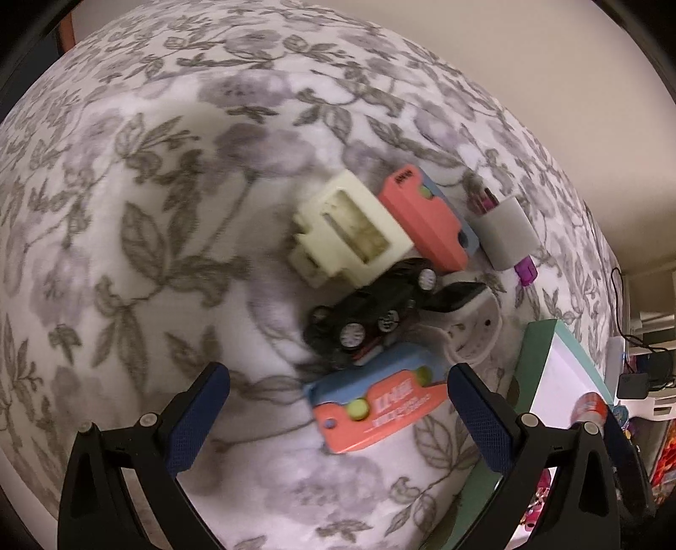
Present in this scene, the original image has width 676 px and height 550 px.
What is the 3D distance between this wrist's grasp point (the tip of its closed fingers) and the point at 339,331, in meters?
0.034

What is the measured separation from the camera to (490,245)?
0.521ft

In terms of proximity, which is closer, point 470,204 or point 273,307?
point 273,307

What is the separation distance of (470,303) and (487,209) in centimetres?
10.0

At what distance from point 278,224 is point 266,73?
0.146 m

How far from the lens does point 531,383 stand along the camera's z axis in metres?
0.136

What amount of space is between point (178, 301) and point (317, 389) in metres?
0.082

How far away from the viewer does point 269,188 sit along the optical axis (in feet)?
0.454

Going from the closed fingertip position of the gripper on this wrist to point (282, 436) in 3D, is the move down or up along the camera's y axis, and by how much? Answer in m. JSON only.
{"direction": "down", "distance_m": 0.040}

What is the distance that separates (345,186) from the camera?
0.387ft

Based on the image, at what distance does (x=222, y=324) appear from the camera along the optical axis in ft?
0.391

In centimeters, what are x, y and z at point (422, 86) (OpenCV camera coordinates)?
(9.1, -21.6, 20.1)

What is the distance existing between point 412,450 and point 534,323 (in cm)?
13.9

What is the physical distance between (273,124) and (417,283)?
139mm

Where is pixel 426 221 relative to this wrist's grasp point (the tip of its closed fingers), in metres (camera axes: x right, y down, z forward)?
(0.051, -0.074, 0.008)

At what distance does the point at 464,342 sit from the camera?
0.154 meters

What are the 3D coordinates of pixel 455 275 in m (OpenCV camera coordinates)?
(0.079, -0.010, 0.161)

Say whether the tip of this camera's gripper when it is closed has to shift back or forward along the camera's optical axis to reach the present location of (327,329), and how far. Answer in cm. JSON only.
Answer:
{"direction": "back", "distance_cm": 2.1}

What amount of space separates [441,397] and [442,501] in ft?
0.327

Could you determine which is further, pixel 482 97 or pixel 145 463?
pixel 482 97

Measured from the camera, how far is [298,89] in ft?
0.515

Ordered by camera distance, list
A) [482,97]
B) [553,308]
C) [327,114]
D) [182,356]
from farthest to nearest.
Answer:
[482,97] > [553,308] > [327,114] > [182,356]

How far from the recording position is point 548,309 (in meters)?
0.188

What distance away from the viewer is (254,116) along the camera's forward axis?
0.474 ft

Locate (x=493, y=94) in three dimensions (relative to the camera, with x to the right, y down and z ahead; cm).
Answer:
(23.2, -29.1, 24.8)

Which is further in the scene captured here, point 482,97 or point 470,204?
point 482,97

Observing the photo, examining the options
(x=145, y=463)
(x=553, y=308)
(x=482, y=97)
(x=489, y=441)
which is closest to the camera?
(x=145, y=463)
